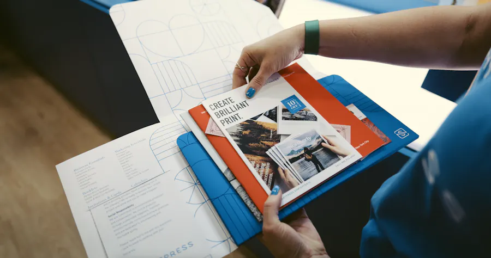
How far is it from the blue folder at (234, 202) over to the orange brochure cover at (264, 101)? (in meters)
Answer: It comes to 0.181 m.
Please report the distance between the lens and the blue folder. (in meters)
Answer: 0.465 m.
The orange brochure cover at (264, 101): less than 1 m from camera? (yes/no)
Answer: yes
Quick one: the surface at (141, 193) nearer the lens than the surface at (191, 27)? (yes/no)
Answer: yes
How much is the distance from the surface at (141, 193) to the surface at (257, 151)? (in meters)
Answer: Somewhere around 0.180 m.
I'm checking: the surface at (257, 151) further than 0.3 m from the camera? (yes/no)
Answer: yes
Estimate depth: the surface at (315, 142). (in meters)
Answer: Looks like 0.507 m.
